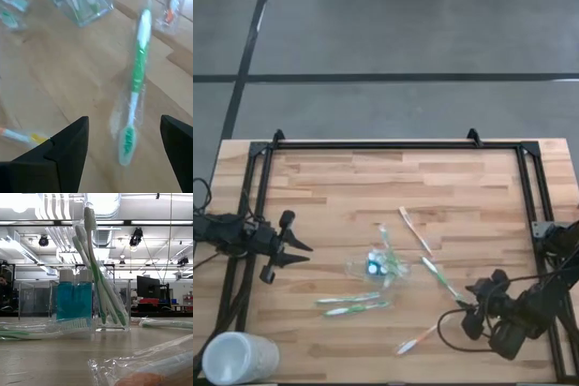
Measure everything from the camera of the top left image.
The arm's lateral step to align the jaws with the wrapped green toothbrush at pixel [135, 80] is 1.3 cm right.
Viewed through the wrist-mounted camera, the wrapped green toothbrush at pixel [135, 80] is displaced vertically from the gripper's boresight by 0.8 cm up.
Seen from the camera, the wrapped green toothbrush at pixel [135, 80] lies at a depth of 17.5 cm.
